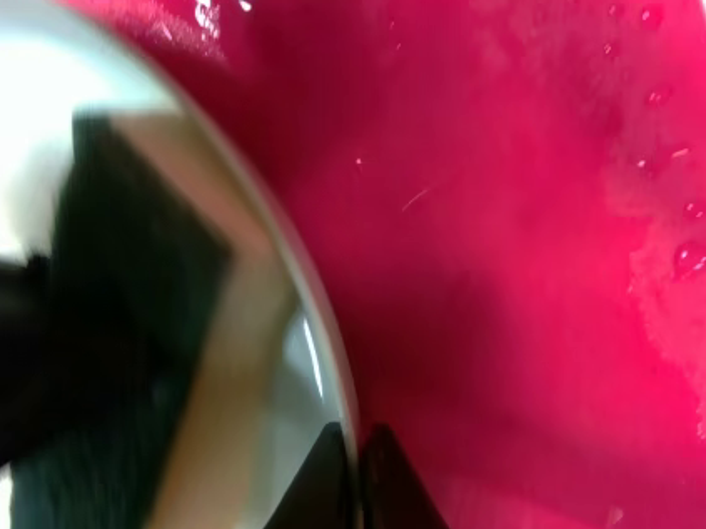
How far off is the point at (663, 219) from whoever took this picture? 0.080 metres.
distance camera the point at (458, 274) 0.093 metres.
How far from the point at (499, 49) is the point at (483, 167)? 0.019 metres.
